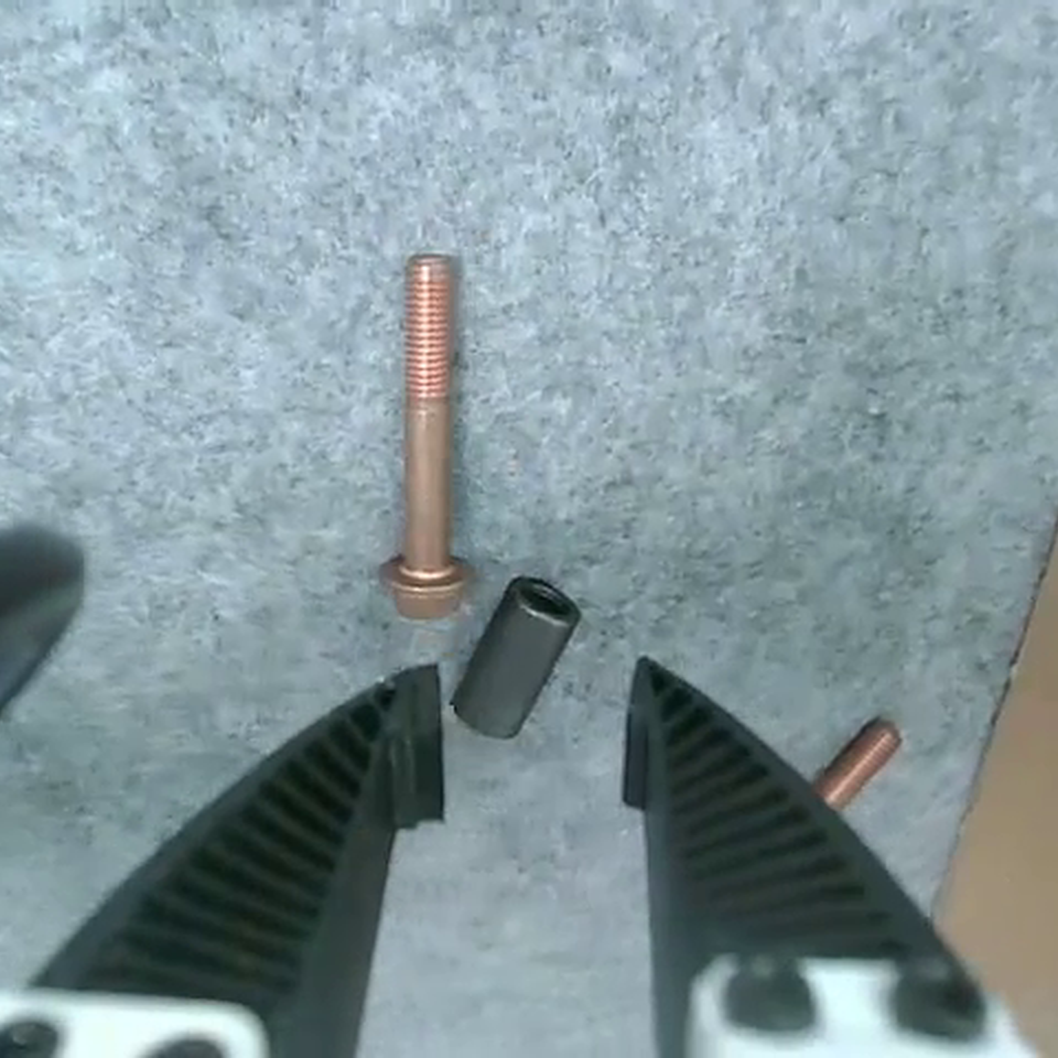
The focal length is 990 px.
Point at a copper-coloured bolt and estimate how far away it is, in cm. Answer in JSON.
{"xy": [426, 578], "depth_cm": 21.4}
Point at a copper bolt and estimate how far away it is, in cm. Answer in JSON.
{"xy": [876, 743], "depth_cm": 25.7}
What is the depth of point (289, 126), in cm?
18.4
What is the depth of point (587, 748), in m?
0.25
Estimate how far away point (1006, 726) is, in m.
0.26
